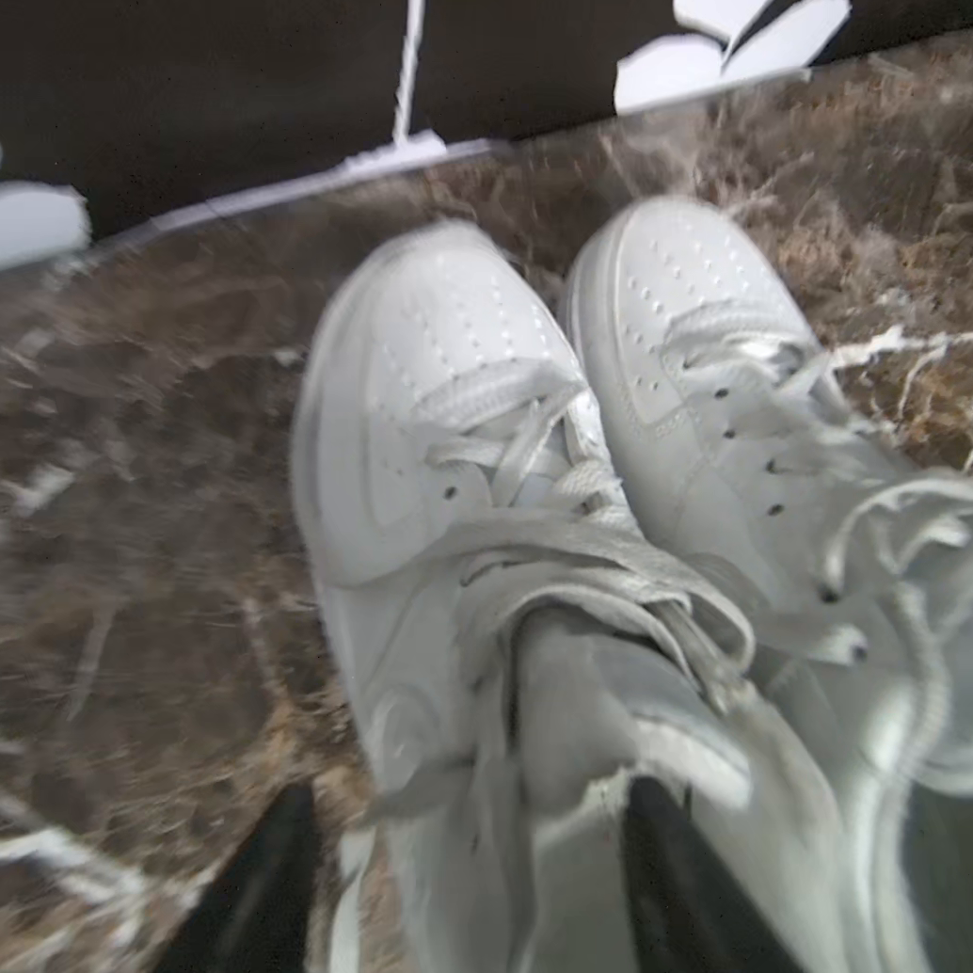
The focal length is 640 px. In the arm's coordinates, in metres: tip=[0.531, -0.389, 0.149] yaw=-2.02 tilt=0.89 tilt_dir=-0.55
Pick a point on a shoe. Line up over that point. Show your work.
Shoe: pixel (949, 655)
Going straight down, the gripper lands at: (412, 775)
Offset right in the picture ≈ 0.095 m
Offset up in the picture ≈ 0.021 m
Picture right, in the arm's axes = (cos(yaw), sin(yaw)) = (cos(-2.02), sin(-2.02)) = (-0.434, -0.901)
Picture up, in the arm's axes = (-sin(yaw), cos(yaw)) = (0.901, -0.434)
Move = offset right × picture right + offset up × picture up = 0.095 × (-0.434, -0.901) + 0.021 × (0.901, -0.434) = (-0.022, -0.095) m
Goal = tip + move = (0.531, -0.389) + (-0.022, -0.095) = (0.509, -0.484) m
Length of the move = √((-0.022)² + (-0.095)²) = 0.098 m
Already lined up (within 0.02 m)? 0.098 ≥ 0.02, so no
